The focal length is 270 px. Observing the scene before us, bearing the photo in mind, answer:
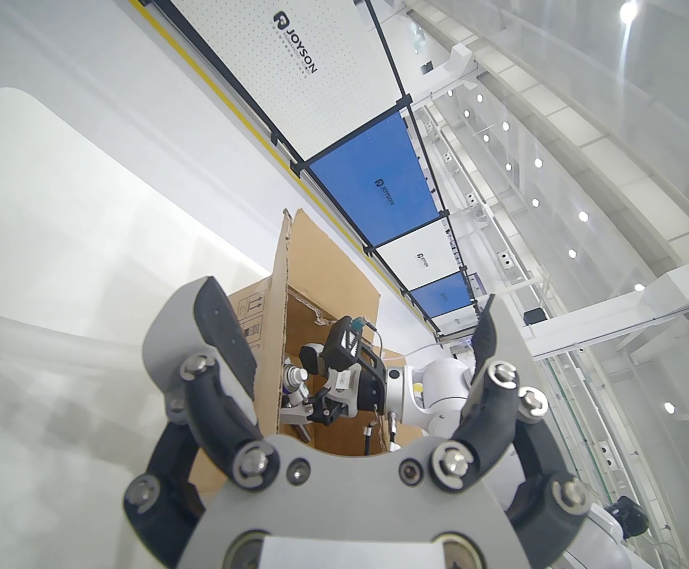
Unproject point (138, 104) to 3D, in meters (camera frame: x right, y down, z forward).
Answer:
(-0.960, -0.833, 1.206)

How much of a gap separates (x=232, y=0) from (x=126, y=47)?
2.379 feet

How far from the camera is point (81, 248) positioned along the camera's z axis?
1.036ft

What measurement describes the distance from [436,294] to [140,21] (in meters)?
4.484

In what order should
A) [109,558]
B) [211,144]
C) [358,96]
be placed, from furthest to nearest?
[358,96]
[211,144]
[109,558]

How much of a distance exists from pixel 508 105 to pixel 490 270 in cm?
502.6

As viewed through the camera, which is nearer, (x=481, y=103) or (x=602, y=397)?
(x=602, y=397)

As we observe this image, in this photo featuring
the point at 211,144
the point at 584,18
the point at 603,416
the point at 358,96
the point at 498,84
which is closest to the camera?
the point at 211,144

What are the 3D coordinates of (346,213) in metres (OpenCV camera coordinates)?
(0.023, -0.782, 2.953)

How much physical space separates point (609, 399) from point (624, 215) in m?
4.835

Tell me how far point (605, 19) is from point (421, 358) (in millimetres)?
7838

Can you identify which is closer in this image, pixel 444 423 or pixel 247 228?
pixel 444 423

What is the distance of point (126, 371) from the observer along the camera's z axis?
0.315m

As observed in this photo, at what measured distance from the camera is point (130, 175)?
15.93 inches

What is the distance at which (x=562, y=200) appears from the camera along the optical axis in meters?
6.573

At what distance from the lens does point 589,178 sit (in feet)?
19.347

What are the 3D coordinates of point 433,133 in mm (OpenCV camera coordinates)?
(2667, -4547, 7813)

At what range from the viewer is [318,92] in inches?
77.80

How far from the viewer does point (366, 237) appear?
3.285 m

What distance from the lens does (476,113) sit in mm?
8181

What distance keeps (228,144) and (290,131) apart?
68.3 centimetres

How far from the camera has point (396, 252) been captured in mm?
3530
